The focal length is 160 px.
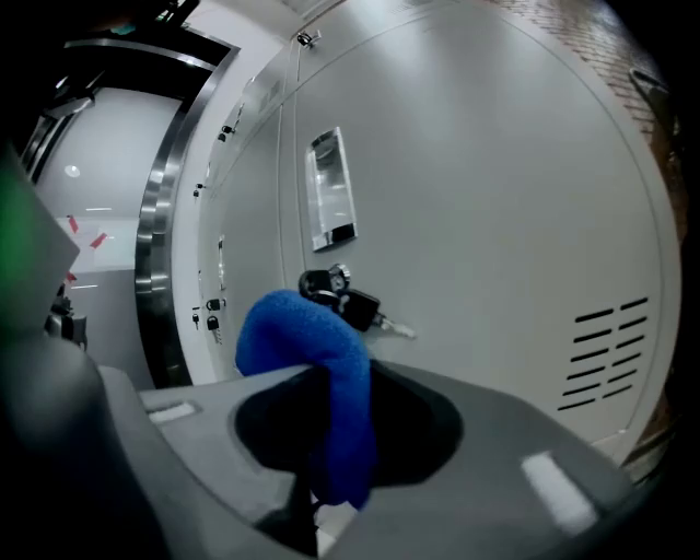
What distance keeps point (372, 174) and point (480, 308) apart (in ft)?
0.355

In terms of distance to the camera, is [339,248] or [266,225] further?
[266,225]

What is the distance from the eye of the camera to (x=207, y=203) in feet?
1.300

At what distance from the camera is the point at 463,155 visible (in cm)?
7.1

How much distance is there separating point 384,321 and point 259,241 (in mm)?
176

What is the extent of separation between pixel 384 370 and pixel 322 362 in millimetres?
37

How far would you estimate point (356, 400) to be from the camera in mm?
86

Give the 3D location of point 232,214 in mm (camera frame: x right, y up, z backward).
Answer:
(-213, 116, -248)

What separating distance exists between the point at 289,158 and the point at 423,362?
0.227 meters

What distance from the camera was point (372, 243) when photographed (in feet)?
0.351

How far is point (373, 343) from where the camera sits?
110 millimetres

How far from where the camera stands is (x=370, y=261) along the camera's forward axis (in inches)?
4.27

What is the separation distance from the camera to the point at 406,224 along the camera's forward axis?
9.4 centimetres

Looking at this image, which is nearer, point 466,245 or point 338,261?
point 466,245

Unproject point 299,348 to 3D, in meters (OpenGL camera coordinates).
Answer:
(-0.032, -0.043, -0.095)

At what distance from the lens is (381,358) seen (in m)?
0.107

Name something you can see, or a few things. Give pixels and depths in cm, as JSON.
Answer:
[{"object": "grey locker door", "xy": [481, 219], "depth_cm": 7.1}, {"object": "blue cloth", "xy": [316, 362], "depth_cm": 9.3}, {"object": "key", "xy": [357, 304], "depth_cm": 10.4}]

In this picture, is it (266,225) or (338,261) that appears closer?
(338,261)
